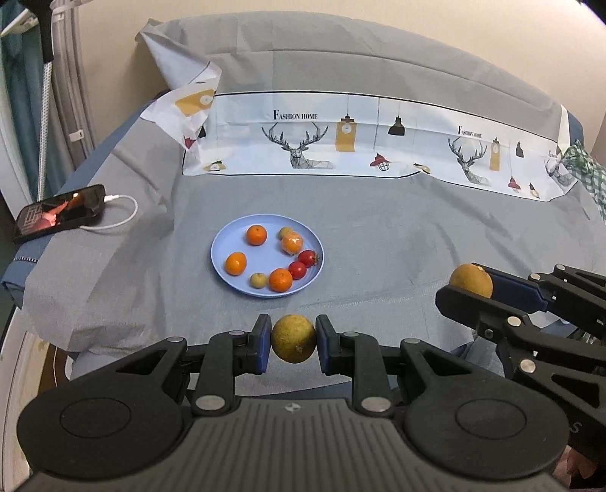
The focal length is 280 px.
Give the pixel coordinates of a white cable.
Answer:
(136, 207)

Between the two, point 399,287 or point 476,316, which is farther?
point 399,287

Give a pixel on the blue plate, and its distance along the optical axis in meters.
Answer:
[227, 248], 0.477 meters

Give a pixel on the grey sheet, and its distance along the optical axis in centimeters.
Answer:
(417, 235), 56.4 centimeters

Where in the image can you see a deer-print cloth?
[360, 144]

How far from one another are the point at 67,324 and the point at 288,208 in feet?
1.528

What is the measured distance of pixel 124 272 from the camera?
31.2cm

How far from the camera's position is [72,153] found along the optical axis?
64.7 centimetres

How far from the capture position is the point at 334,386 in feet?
1.128

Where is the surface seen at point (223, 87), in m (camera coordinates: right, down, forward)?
(-0.190, -0.433, 0.631)

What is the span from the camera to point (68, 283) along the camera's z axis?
235 mm

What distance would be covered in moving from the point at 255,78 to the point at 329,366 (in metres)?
0.740

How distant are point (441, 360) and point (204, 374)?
73mm

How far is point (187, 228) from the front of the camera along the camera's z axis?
517 millimetres

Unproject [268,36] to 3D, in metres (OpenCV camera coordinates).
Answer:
(-0.070, -0.562, 0.572)

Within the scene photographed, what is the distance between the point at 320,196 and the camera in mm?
631

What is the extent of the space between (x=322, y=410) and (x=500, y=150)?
3.665 feet

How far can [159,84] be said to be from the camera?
732 millimetres

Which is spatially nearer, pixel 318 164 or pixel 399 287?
pixel 399 287

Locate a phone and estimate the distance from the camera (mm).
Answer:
(61, 218), 269 mm

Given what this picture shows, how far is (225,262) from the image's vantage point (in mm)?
455

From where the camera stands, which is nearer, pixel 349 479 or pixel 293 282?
pixel 349 479
